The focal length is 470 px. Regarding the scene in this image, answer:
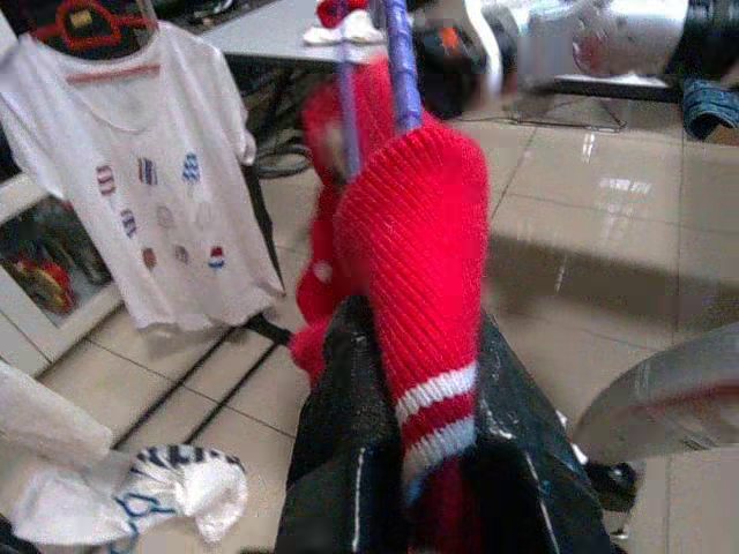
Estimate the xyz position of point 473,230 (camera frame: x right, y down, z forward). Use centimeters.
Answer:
(1.4, -0.7, 6.5)

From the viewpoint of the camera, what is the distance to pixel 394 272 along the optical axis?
62 millimetres

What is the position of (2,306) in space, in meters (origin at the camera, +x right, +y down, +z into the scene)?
(-0.809, 0.054, 1.018)

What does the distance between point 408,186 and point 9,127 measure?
0.91 metres

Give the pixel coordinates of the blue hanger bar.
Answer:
(397, 69)

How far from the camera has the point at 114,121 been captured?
774 millimetres

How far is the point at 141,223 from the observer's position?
0.88 m

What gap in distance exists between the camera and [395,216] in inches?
2.48

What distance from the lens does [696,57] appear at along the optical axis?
29.9 cm

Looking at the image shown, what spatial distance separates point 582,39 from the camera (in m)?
0.29

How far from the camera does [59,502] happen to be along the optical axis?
3.027 feet

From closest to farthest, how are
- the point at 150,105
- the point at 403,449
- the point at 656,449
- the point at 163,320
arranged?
the point at 403,449 < the point at 656,449 < the point at 150,105 < the point at 163,320

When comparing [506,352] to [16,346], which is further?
[16,346]

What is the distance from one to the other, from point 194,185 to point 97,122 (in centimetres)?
18.2

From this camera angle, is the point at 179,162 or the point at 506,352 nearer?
the point at 506,352

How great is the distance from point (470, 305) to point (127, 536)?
1.08 m

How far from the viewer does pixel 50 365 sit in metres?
1.20
